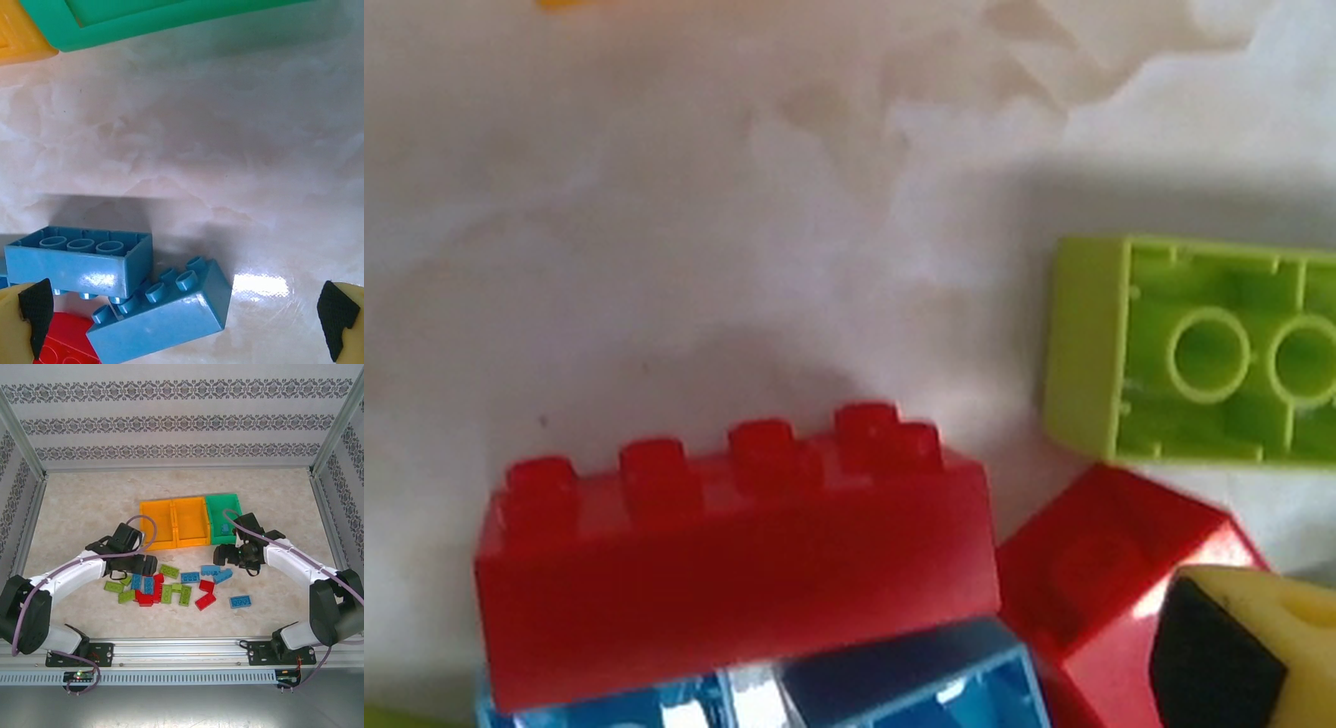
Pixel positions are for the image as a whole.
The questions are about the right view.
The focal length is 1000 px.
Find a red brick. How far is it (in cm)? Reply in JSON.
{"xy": [735, 554], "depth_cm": 12.2}
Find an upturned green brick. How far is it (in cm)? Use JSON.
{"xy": [1279, 358], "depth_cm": 15.1}
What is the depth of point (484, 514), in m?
0.15
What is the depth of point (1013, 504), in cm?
15.9
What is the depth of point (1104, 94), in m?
0.16
